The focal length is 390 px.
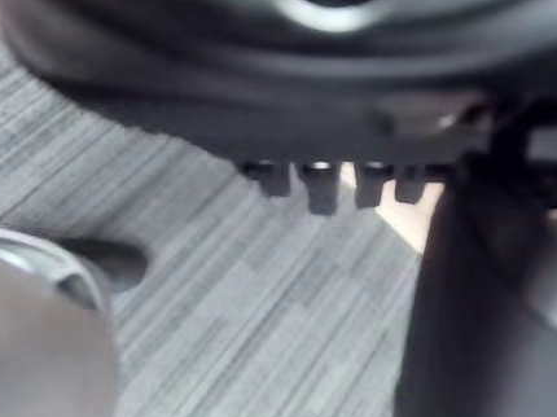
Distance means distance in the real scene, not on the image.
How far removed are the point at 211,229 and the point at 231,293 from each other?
0.332 ft

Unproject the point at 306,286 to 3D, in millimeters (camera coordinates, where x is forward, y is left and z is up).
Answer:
(629, -46, -132)

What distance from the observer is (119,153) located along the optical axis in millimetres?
600

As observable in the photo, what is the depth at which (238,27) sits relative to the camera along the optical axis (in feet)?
0.153

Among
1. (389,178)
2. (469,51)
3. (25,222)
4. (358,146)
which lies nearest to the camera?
(469,51)

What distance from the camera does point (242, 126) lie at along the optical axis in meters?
0.064

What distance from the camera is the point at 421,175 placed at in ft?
0.289

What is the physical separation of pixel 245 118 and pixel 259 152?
0.056 feet

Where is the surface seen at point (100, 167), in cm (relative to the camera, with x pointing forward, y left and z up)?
(59.1, 24.2, 5.4)

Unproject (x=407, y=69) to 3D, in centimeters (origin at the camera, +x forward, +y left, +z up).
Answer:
(4.6, -1.6, 1.7)

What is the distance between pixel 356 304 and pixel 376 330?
0.059 metres

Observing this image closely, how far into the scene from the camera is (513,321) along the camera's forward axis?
44 millimetres

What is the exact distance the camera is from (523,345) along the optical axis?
1.69 inches

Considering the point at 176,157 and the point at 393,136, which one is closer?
the point at 393,136

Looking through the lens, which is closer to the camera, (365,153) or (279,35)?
(279,35)

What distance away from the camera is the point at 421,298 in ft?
0.202

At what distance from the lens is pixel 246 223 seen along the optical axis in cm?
62.5

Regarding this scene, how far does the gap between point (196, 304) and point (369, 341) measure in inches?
11.56

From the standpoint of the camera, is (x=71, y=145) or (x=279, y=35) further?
(x=71, y=145)

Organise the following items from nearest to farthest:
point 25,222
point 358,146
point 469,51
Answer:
1. point 469,51
2. point 358,146
3. point 25,222

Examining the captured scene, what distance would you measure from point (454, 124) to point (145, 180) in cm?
58.7

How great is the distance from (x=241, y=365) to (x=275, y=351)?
5.3cm

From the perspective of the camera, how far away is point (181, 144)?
62.3cm
